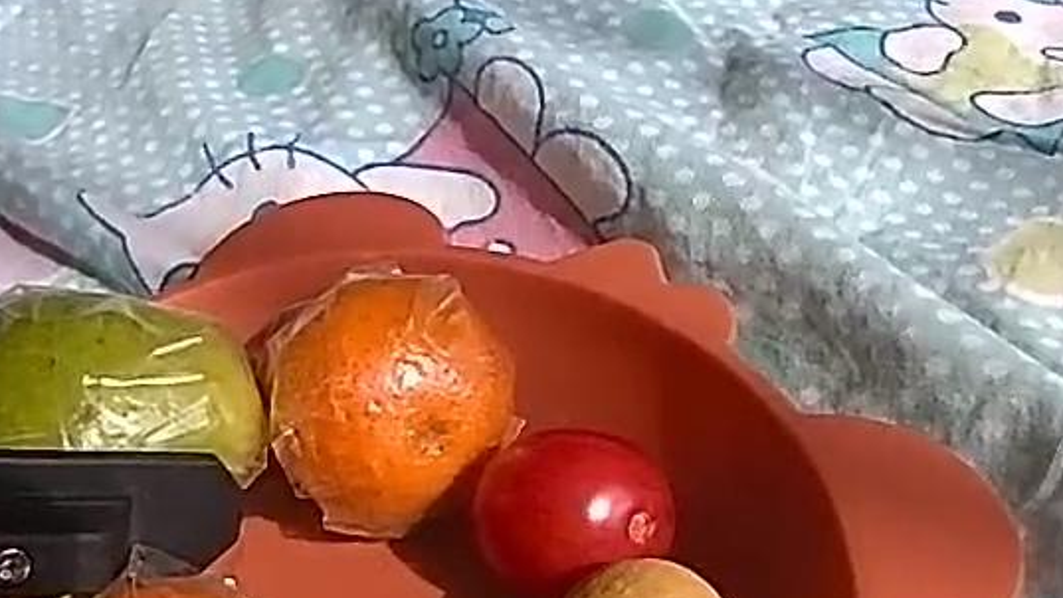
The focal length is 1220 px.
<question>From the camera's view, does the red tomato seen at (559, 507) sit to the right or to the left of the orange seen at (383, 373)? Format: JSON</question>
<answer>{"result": "right"}</answer>
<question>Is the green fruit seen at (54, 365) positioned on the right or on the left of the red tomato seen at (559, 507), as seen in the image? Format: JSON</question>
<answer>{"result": "left"}</answer>
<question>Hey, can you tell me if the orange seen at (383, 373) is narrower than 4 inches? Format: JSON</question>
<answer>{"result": true}</answer>
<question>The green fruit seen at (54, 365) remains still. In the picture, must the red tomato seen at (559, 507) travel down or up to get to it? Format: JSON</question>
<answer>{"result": "up"}</answer>
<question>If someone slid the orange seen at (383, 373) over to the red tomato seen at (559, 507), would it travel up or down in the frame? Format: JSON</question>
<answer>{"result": "down"}</answer>
